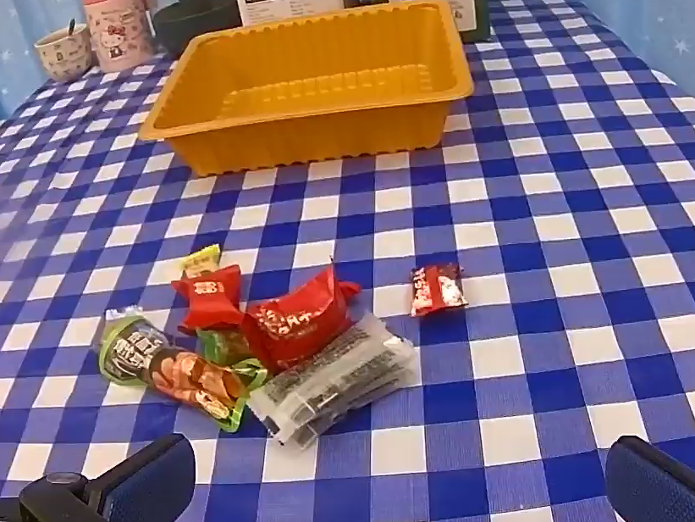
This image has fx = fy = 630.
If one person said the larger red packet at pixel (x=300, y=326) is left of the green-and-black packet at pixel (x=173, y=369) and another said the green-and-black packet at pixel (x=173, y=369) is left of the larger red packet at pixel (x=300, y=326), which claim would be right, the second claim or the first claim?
the second claim
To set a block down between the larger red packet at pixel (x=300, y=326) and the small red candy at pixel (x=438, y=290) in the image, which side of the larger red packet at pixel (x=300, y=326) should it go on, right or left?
right
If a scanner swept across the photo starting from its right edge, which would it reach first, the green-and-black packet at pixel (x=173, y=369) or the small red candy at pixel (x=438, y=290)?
the small red candy
